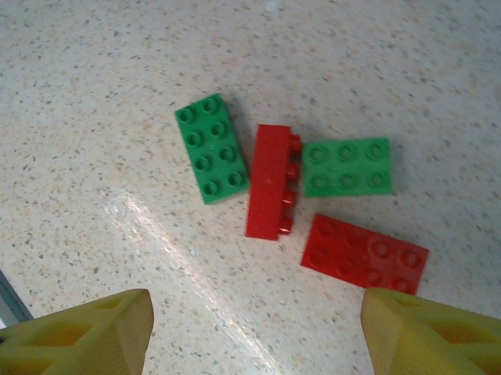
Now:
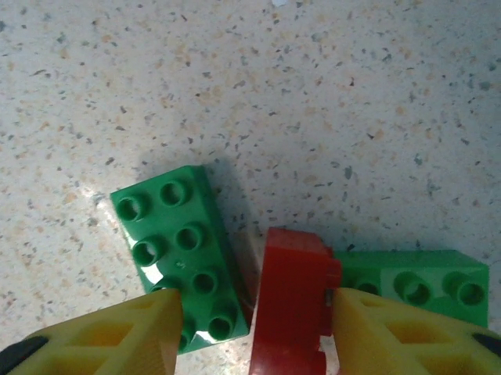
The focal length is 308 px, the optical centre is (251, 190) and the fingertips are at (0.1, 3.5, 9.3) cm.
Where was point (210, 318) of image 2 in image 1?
[228, 172]
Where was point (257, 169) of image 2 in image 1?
[258, 102]
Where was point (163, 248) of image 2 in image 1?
[202, 139]
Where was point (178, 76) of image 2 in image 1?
[213, 53]
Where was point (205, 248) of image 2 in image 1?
[226, 136]
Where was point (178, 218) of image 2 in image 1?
[211, 119]
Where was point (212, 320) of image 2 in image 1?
[229, 173]
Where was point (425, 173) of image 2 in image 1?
[358, 98]
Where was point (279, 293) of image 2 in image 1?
[265, 150]
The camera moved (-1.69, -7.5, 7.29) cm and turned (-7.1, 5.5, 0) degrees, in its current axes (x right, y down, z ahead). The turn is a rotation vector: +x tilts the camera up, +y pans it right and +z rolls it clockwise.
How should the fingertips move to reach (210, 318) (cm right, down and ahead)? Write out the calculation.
Match in image 1: (228, 172)
Lens distortion: small
With the camera's turn undone = (228, 172) rotated by (7.1, -5.5, 0) degrees = (197, 133)
Shift in y = 133 − 318 = -185 px
Pixels from centre = 133 − 190 = -57 px
Depth = (focal length × move down − pixels from centre × move ahead) ÷ shift = (308 × (-7.5) − (-57) × 7.29) ÷ (-185) = (-2310 − (-415.53)) ÷ (-185) = -1894.47 ÷ (-185) = 10.2 cm
Right of the camera = (x − centre x) × depth ÷ focal length = (210 − 251) × 10.2 ÷ 308 = -1.4 cm
Down from the camera = (y − centre y) × depth ÷ focal length = (318 − 190) × 10.2 ÷ 308 = 4.2 cm
From the fingertips = (right, down, depth) − fingertips = (-1.4, 4.2, 10.2) − (0.1, 3.5, 9.3) = (-1.5, 0.7, 0.9) cm
Between the fingers? maybe
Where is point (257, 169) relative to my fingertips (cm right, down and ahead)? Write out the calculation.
Match in image 1: (258, 102)
Lens distortion: small
With the camera's turn undone = (258, 102) rotated by (7.1, -5.5, 0) degrees = (228, 59)
Shift in y = 59 − 169 = -110 px
Pixels from centre = 59 − 190 = -131 px
Depth = (focal length × move down − pixels from centre × move ahead) ÷ shift = (308 × (-7.5) − (-131) × 7.29) ÷ (-110) = (-2310 − (-954.99)) ÷ (-110) = -1355.01 ÷ (-110) = 12.3 cm
Right of the camera = (x − centre x) × depth ÷ focal length = (257 − 251) × 12.3 ÷ 308 = 0.2 cm
Down from the camera = (y − centre y) × depth ÷ focal length = (169 − 190) × 12.3 ÷ 308 = -0.8 cm
From the fingertips = (right, down, depth) − fingertips = (0.2, -0.8, 12.3) − (0.1, 3.5, 9.3) = (0.1, -4.3, 3.0) cm
Between the fingers? no
